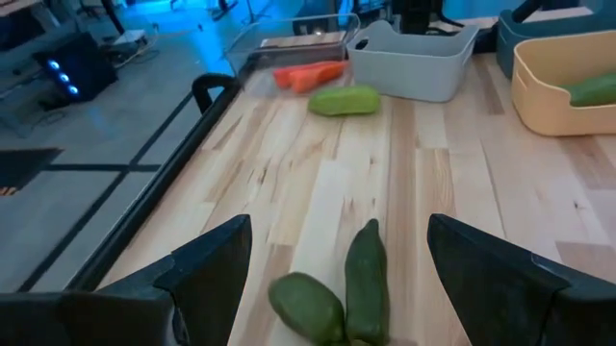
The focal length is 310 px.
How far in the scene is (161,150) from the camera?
2.129 m

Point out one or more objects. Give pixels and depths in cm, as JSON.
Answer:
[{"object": "dark cucumber", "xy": [365, 279], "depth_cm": 28.4}]

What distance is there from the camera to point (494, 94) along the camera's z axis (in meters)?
0.502

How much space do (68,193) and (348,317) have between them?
7.574 feet

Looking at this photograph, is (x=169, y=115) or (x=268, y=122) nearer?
(x=268, y=122)

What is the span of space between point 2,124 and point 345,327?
12.846 feet

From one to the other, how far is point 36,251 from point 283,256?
1938 millimetres

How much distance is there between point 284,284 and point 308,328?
0.044 m

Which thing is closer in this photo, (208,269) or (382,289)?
(208,269)

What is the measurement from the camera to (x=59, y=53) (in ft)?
8.943

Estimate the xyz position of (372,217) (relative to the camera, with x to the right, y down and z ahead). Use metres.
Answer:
(0.073, 0.049, 0.369)

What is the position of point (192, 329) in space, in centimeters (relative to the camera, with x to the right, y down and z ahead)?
(-2.5, 3.3, 6.7)

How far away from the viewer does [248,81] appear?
2.216 feet

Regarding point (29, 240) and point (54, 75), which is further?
point (54, 75)

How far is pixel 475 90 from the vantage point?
52.0 centimetres

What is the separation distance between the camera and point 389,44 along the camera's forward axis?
0.623 meters

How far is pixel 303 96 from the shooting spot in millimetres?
606

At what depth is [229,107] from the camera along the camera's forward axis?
0.629 meters
